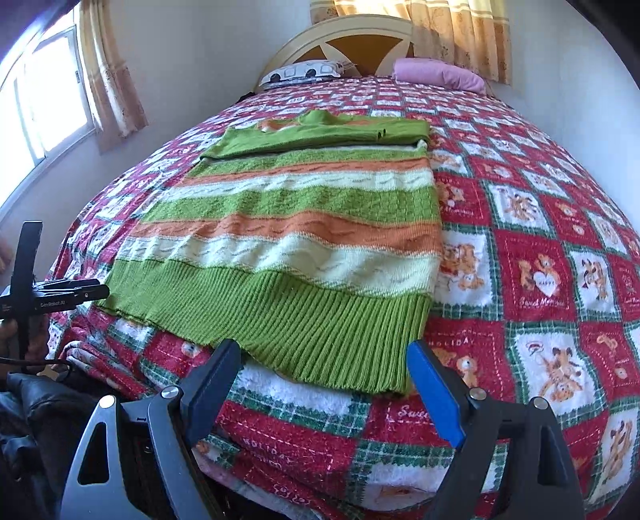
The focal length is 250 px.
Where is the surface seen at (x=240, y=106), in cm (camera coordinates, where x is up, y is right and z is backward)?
(82.1, -39.4, -93.7)

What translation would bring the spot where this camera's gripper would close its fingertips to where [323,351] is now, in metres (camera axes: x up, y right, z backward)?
(-0.011, 0.000, -0.023)

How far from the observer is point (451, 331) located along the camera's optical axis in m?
0.150

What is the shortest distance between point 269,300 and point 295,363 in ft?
0.181

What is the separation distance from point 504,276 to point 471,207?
0.299 ft

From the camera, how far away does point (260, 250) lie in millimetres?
220

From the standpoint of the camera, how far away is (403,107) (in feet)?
1.789

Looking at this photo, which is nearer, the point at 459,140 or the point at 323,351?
the point at 323,351

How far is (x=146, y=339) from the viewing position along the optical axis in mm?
181

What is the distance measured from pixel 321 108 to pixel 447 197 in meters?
0.556

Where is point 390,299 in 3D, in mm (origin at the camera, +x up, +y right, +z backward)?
(-16, 48, -167)

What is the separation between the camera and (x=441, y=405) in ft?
0.232

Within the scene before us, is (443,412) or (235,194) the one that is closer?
(443,412)

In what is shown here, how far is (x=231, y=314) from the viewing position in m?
0.183

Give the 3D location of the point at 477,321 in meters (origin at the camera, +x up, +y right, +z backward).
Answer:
(-0.032, 0.111, -0.150)

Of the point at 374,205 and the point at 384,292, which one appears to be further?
the point at 374,205

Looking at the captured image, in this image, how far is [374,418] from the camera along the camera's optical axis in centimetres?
12.6

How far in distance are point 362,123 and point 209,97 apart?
6.597 ft

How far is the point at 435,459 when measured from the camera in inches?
4.00

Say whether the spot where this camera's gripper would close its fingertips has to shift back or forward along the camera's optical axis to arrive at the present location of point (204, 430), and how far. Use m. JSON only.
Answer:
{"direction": "back", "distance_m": 0.067}

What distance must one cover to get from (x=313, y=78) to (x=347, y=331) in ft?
5.273

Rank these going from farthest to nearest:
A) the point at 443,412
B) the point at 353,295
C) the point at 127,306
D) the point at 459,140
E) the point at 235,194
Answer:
the point at 459,140, the point at 235,194, the point at 127,306, the point at 353,295, the point at 443,412

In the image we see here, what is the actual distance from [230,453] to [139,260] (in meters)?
0.259

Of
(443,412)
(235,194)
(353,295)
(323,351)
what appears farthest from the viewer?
(235,194)

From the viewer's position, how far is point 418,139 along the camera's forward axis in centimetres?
31.3

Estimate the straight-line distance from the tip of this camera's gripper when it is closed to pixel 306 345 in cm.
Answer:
3.1

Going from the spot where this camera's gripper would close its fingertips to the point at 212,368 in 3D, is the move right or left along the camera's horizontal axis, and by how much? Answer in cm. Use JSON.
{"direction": "left", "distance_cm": 4.2}
